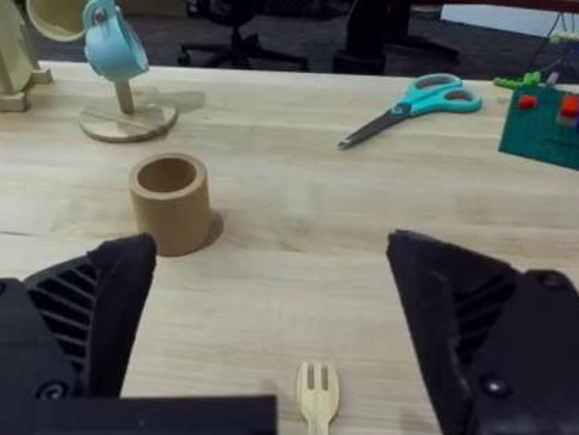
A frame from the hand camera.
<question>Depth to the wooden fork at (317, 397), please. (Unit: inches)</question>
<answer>12.1 inches</answer>
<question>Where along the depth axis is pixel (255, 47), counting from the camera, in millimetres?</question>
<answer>2519 millimetres</answer>
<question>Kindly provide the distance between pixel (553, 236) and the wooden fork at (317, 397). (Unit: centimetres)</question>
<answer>24.9 centimetres</answer>
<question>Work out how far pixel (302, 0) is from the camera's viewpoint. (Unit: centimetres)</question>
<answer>310.2 centimetres</answer>
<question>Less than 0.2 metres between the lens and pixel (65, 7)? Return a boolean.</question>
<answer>false</answer>
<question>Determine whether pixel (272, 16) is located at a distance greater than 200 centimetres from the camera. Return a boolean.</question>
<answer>true</answer>
